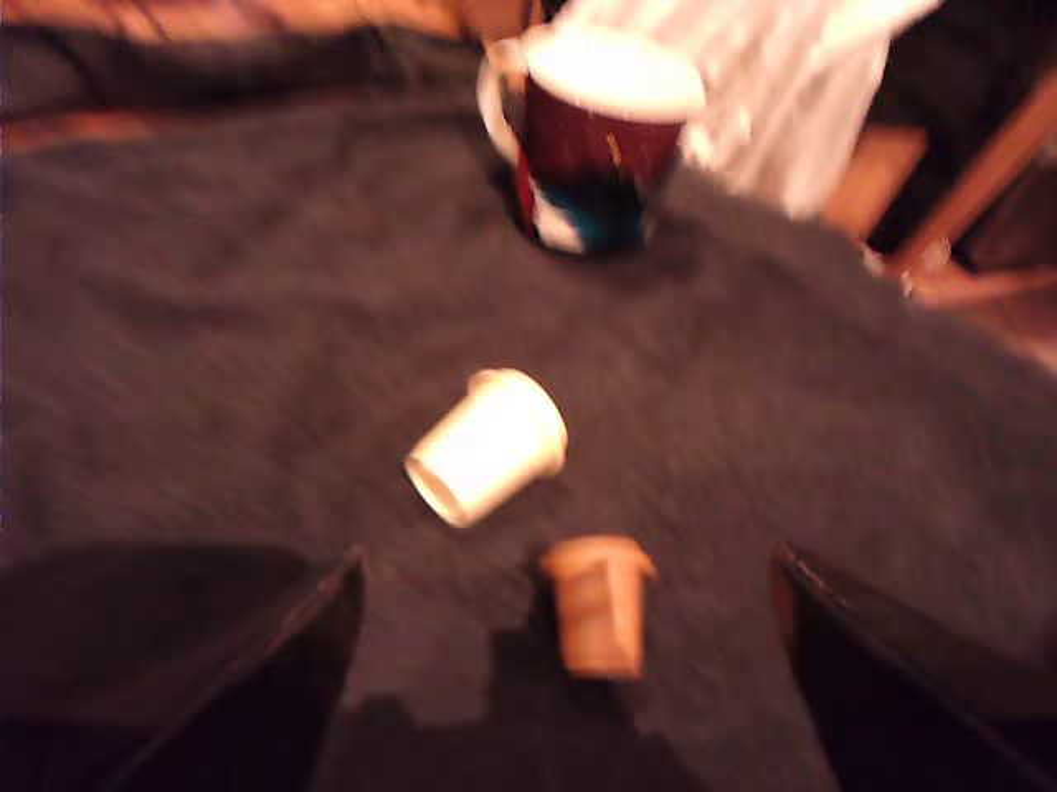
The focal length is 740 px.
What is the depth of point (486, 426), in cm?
23.1
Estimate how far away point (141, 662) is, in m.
0.182
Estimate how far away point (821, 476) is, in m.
0.277
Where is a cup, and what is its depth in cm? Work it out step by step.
Position in the image: (501, 438)
Edges: (417, 489), (550, 401)
Apparent size = √((550 - 417)² + (489 - 401)²) = 159 px
Physical size ≈ 5.1 cm
Depth = focal length · physical size / apparent size = 740 · 5.1 / 159 = 23.7 cm
